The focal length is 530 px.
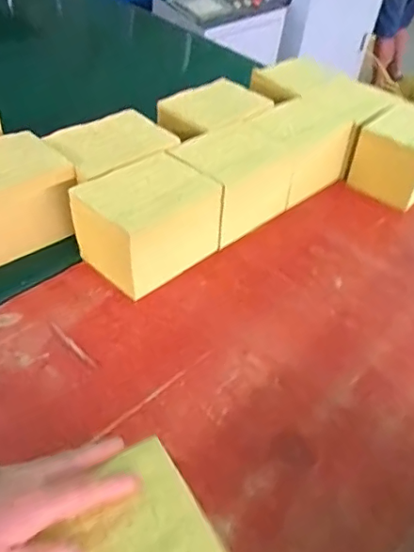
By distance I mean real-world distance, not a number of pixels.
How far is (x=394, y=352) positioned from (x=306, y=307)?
12.3 cm

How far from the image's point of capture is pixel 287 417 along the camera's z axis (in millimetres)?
583

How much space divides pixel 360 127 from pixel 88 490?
29.01 inches

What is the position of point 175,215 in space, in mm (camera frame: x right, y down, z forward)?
(-39, -75, 654)

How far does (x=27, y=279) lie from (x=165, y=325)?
0.20 m

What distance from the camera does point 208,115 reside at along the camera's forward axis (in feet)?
2.78

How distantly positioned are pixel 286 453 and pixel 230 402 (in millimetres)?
80

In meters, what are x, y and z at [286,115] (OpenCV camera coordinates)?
(0.134, -0.271, 0.886)

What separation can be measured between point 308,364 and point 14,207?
0.42 m

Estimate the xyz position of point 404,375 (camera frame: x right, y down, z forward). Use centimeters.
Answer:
(23.9, 12.1, 64.7)

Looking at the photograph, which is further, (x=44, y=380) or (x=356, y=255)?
(x=356, y=255)

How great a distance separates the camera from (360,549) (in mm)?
491

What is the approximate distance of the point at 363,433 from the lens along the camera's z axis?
0.58 metres

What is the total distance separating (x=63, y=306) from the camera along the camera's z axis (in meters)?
0.66

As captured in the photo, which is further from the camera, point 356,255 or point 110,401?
point 356,255

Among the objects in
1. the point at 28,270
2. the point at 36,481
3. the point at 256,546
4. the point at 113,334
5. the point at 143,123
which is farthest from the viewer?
the point at 143,123

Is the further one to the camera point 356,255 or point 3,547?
point 356,255

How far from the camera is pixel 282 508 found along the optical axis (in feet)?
1.68

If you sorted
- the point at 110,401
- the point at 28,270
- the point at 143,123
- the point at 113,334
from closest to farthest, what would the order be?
the point at 110,401 < the point at 113,334 < the point at 28,270 < the point at 143,123

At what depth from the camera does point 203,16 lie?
6.862 feet

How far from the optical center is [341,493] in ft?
1.73

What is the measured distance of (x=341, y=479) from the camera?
21.20 inches

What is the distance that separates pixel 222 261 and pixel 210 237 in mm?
44
